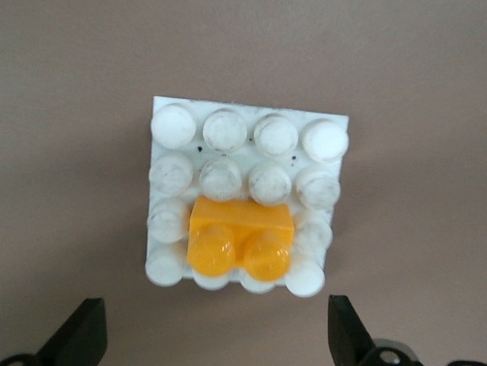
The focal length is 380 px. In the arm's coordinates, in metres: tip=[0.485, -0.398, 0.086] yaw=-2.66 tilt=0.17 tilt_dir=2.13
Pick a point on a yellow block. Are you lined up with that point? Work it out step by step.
Yellow block: at (234, 234)
Going straight down, the gripper lands at: (222, 259)
Error right in the image ≈ 0.006 m
Error up in the image ≈ 0.008 m
Image right, in the arm's axes = (cos(yaw), sin(yaw)) = (cos(-2.66), sin(-2.66)) = (-0.886, -0.463)
Image up, in the arm's axes = (-sin(yaw), cos(yaw)) = (0.463, -0.886)
Move = error right · image right + error up · image up = 0.006 · (-0.886, -0.463) + 0.008 · (0.463, -0.886) = (-0.002, -0.010) m
Goal = tip + move = (0.485, -0.398) + (-0.002, -0.010) = (0.483, -0.408) m
Length of the move = √((-0.002)² + (-0.010)²) = 0.010 m
Lined up (within 0.02 m)? 0.010 < 0.02, so yes
